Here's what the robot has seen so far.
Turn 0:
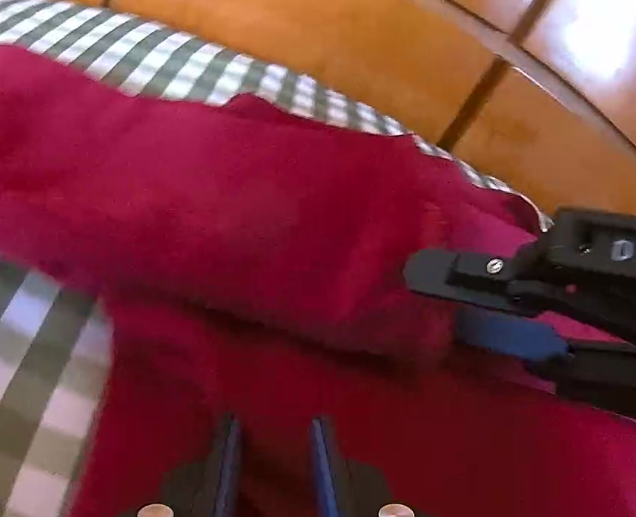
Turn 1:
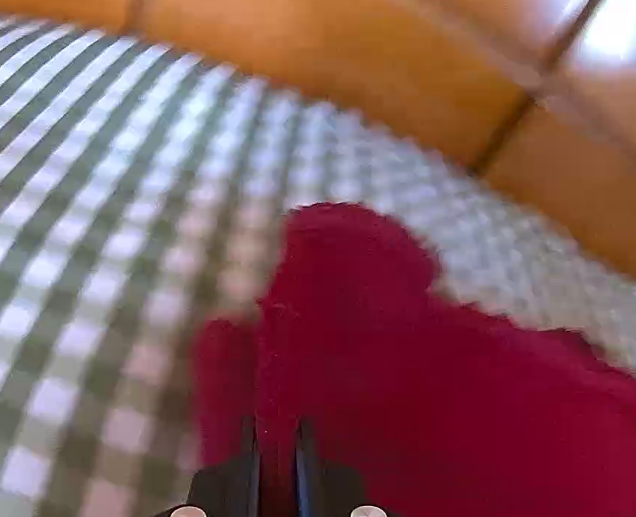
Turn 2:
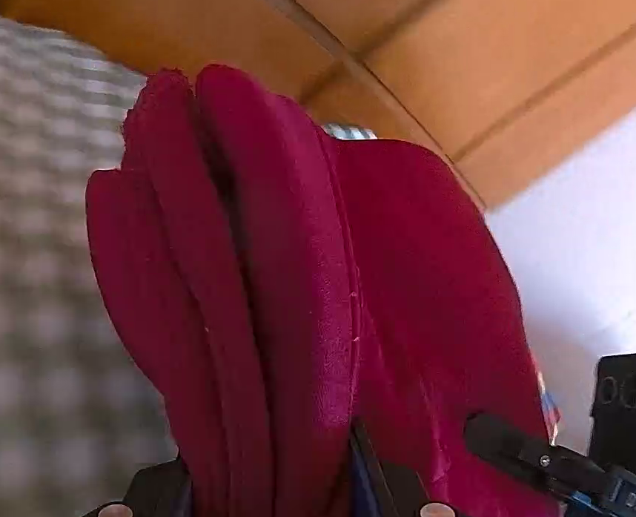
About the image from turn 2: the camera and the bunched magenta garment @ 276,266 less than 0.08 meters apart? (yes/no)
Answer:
no
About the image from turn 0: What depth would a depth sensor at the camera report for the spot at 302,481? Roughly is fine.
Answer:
0.13 meters
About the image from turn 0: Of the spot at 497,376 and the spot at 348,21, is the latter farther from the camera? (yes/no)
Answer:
yes
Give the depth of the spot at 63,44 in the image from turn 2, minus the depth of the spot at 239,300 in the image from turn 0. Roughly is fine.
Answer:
0.19 meters
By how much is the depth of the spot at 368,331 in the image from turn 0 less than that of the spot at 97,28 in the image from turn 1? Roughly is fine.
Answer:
0.24 meters
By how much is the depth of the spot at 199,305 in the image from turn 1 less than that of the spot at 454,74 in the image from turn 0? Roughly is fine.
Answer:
0.27 meters
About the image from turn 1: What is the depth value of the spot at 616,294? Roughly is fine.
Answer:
0.56 meters
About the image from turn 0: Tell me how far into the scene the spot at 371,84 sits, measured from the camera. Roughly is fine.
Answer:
0.50 meters
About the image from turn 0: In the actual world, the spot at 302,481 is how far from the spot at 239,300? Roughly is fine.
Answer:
0.06 meters
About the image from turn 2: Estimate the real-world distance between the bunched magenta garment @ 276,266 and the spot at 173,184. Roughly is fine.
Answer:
0.03 meters
